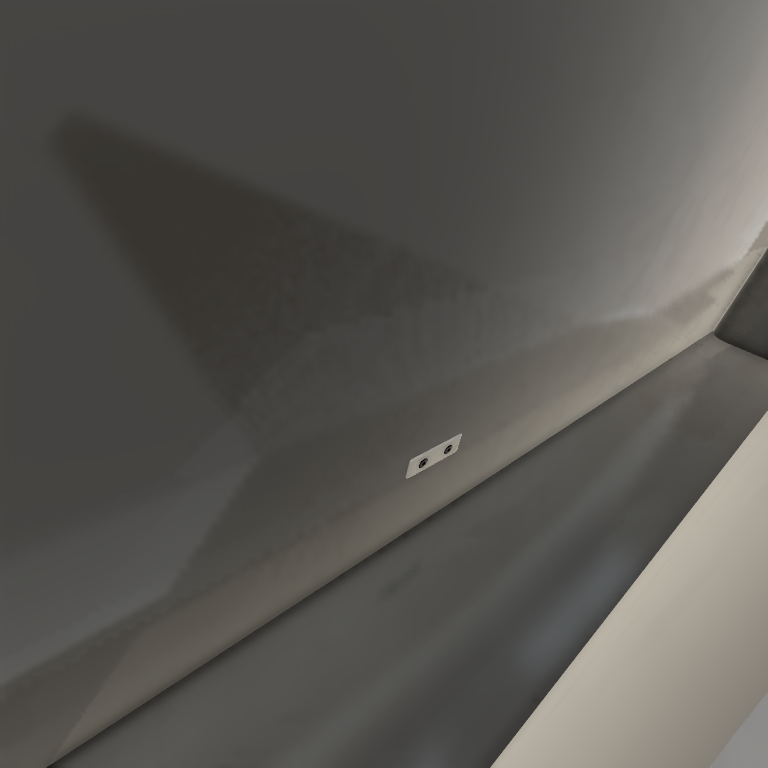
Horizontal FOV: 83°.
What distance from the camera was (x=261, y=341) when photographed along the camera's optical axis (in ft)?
0.304

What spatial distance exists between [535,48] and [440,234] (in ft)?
0.149

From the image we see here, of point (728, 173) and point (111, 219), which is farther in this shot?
point (728, 173)

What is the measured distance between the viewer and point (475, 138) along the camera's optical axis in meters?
0.102

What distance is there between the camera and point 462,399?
0.552 feet

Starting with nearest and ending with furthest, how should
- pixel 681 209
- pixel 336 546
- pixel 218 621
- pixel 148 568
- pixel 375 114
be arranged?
pixel 375 114
pixel 148 568
pixel 218 621
pixel 336 546
pixel 681 209

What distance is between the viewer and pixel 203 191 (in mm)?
70

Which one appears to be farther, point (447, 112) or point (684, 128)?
point (684, 128)

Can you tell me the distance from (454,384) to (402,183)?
8.0 centimetres

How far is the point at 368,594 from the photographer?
175 mm

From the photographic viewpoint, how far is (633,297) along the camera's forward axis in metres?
0.236

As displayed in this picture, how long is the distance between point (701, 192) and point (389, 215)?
0.210 metres

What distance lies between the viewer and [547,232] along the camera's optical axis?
0.473ft

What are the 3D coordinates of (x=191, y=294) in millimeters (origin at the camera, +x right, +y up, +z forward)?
(-35, 16, 78)

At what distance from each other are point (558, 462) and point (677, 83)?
7.32 inches

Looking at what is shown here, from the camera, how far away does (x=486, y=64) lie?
9.3 centimetres

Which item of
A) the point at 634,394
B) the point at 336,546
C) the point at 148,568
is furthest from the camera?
the point at 634,394

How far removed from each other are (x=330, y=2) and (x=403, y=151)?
2.8cm

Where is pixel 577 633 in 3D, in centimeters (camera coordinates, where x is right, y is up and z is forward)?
(7.8, -10.1, 17.4)

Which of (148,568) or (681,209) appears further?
(681,209)

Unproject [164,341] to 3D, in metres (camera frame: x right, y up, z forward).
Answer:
(-0.040, 0.008, 0.079)

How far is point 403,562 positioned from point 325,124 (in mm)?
169

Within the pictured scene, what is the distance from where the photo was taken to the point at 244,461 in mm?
109
